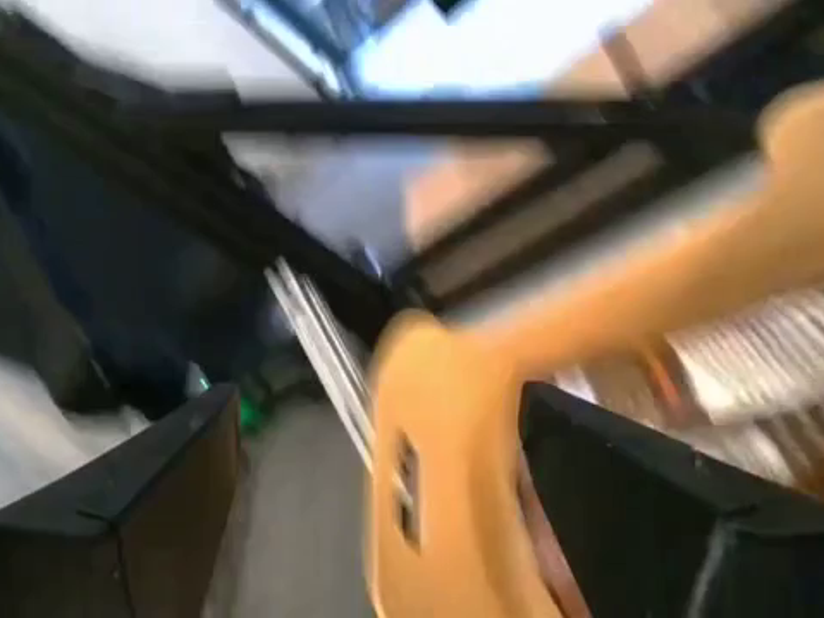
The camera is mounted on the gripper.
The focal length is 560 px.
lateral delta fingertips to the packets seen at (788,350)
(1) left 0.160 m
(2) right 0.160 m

2

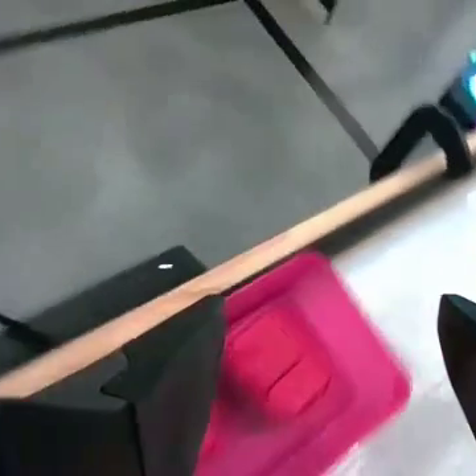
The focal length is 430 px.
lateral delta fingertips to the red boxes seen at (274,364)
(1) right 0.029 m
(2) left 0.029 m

2

